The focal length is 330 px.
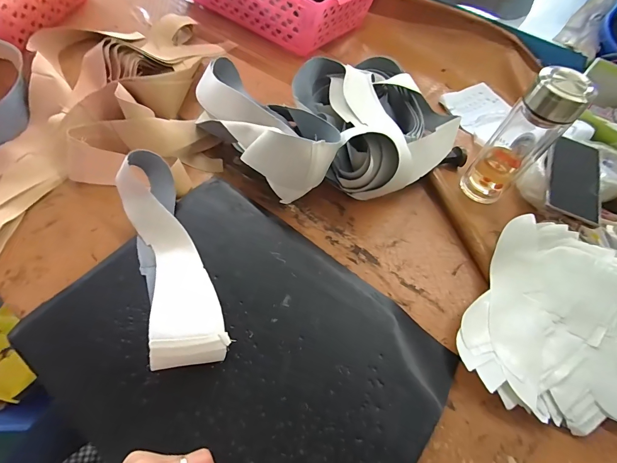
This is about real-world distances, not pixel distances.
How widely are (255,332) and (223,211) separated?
172 mm

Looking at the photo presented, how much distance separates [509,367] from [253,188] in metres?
0.41

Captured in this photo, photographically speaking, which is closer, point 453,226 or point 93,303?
point 93,303

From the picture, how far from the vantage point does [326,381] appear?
36.3cm

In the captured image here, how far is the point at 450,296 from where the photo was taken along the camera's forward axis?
44.9 centimetres

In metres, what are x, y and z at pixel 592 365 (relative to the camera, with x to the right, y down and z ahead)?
(0.333, 0.157, 0.387)

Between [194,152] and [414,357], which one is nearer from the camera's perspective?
[414,357]

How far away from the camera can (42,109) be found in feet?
1.73

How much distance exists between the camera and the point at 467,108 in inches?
26.63

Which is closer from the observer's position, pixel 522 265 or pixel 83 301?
pixel 83 301

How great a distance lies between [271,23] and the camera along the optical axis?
2.127ft

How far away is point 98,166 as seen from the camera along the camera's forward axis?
490 millimetres

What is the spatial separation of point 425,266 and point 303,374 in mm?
227

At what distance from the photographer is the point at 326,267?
1.411ft

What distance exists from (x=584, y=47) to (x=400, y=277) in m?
0.65

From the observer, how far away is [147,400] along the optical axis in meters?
0.34

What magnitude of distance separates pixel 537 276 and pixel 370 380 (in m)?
0.26

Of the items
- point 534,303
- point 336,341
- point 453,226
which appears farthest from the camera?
point 453,226

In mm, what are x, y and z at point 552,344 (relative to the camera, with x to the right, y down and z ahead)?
(292, 136, 396)

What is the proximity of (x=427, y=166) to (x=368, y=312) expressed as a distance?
25.2cm

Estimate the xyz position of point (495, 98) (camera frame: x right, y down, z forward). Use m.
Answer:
(0.392, -0.277, 0.690)

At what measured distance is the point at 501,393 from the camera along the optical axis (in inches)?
14.43

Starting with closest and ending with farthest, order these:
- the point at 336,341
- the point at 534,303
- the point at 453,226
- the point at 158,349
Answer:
the point at 158,349 → the point at 336,341 → the point at 534,303 → the point at 453,226
